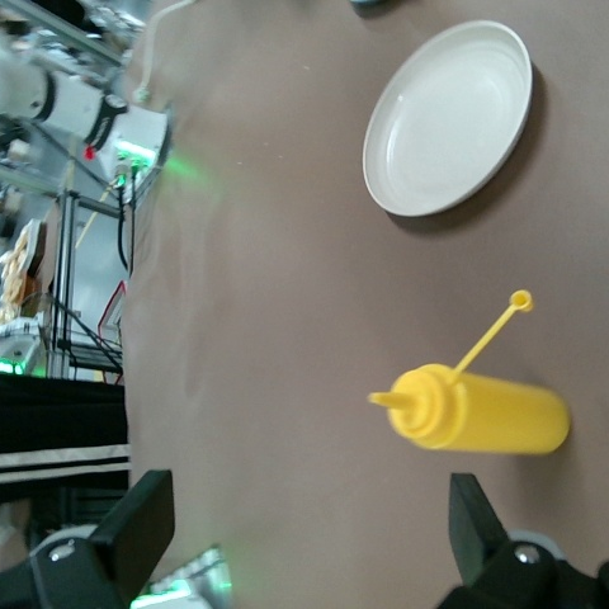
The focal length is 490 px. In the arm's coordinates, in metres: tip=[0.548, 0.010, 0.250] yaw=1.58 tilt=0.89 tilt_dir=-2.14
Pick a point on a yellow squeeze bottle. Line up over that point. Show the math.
Yellow squeeze bottle: pixel (442, 406)
Where the gripper would land: (593, 473)
Gap right in the image ≈ -0.017 m
Gap up in the image ≈ 0.035 m
Image right, in the arm's axes = (cos(yaw), sin(yaw)) = (cos(1.58), sin(1.58)) = (-0.009, 1.000)
Image up, in the arm's axes = (-sin(yaw), cos(yaw)) = (-1.000, -0.009)
Move = gap right · image right + gap up · image up = -0.017 · (-0.009, 1.000) + 0.035 · (-1.000, -0.009) = (-0.035, -0.017) m
Target = tip + move = (0.548, 0.010) + (-0.035, -0.017) = (0.513, -0.007) m
Length of the move = √((-0.035)² + (-0.017)²) = 0.039 m
Lined up to begin with (within 0.02 m)? 0.039 ≥ 0.02, so no
